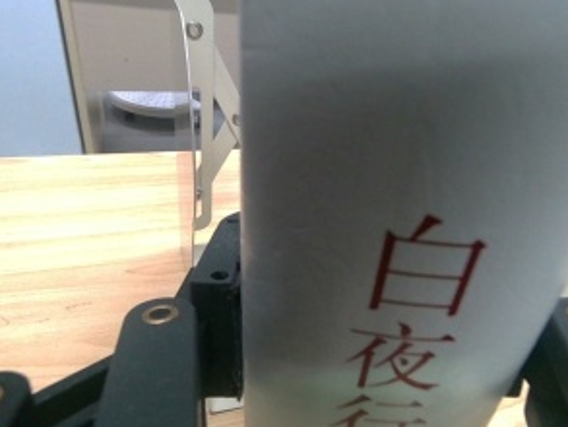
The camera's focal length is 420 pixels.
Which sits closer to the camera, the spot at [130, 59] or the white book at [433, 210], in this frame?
the white book at [433, 210]
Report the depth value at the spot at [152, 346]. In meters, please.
about 0.064 m
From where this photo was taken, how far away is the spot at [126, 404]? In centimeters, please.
about 5.3 cm
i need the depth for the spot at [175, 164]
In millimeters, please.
about 412 mm
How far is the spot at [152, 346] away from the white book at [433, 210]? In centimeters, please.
about 4.5 cm
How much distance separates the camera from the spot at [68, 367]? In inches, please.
about 8.6 in
